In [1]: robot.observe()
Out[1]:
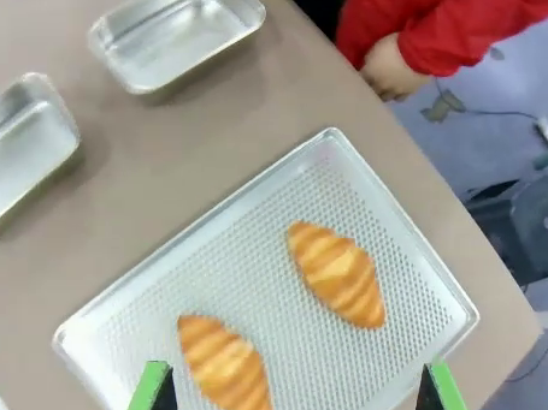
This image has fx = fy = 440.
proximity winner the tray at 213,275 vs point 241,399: point 241,399
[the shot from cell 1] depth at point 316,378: 46 cm
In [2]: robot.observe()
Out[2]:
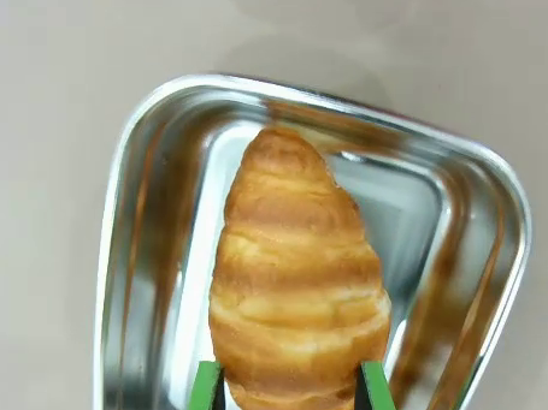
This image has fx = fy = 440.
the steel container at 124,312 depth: 15 cm
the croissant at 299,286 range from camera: 13 cm
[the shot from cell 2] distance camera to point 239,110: 15 cm
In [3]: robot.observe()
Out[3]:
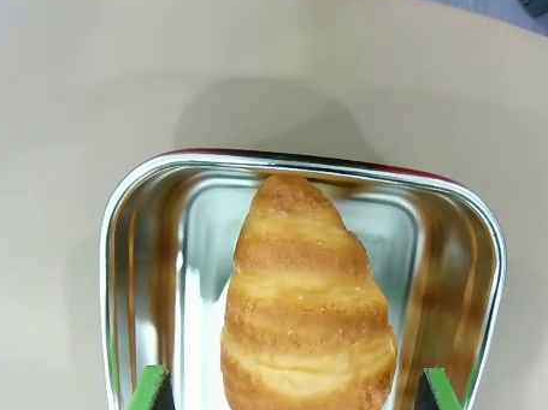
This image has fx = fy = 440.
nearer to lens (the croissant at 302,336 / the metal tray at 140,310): the croissant
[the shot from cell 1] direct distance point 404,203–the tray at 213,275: 24 cm
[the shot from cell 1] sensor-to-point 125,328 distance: 44 cm
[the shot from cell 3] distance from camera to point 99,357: 20 cm
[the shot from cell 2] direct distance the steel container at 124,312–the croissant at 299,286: 7 cm
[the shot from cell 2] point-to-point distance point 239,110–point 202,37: 4 cm
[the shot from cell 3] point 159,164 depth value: 12 cm
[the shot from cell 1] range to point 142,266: 45 cm
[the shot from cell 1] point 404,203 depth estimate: 52 cm
